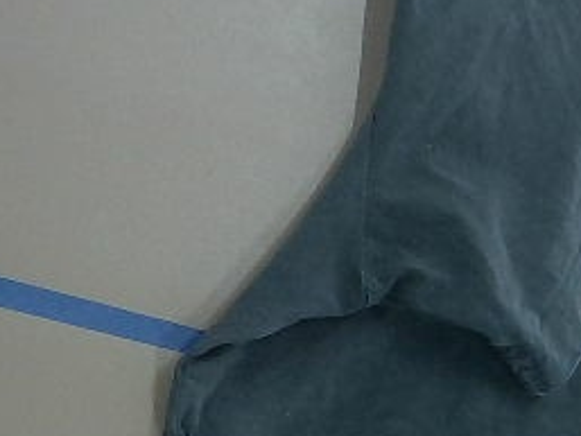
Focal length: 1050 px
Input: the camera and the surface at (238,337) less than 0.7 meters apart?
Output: yes
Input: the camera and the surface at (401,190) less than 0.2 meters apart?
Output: no
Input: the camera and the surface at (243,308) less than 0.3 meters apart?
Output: no
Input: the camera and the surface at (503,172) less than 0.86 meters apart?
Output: yes
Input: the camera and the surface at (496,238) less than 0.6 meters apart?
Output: yes
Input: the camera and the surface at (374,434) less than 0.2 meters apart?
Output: no
